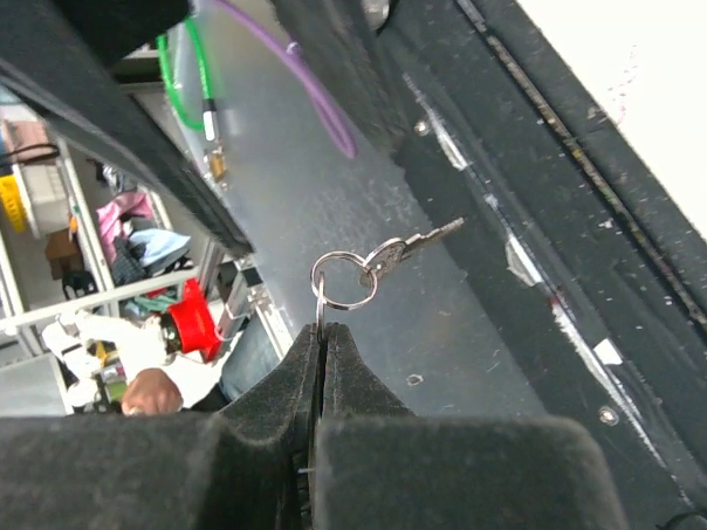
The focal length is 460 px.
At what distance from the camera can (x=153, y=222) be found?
2039 millimetres

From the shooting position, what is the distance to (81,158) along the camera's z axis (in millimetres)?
2318

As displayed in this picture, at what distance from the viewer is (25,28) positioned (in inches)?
3.58

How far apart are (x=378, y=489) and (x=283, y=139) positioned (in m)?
0.548

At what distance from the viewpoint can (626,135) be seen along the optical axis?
244mm

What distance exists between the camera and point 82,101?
0.100 metres

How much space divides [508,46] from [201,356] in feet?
3.010

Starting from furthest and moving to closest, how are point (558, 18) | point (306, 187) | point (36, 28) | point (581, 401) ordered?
point (306, 187) → point (581, 401) → point (558, 18) → point (36, 28)

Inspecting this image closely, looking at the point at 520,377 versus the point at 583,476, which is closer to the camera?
the point at 583,476

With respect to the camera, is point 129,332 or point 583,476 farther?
point 129,332

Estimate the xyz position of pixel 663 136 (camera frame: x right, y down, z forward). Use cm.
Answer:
(15.6, -6.5, 23.1)

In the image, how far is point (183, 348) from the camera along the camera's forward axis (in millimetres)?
948

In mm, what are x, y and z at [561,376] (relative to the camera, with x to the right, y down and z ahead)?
(144, 77, 317)

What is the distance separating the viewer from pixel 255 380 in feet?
3.416

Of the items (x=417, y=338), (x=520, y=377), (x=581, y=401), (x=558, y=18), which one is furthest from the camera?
(x=417, y=338)

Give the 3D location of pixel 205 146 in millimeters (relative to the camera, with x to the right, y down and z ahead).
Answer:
(-245, -195, 756)

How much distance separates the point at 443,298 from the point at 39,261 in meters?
2.168

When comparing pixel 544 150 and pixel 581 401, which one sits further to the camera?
pixel 581 401

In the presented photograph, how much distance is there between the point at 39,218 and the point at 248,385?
57.34 inches

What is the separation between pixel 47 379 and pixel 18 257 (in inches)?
21.76

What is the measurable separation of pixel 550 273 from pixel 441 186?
10.7 centimetres

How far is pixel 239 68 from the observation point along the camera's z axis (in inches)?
23.18

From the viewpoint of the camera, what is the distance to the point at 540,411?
341 millimetres
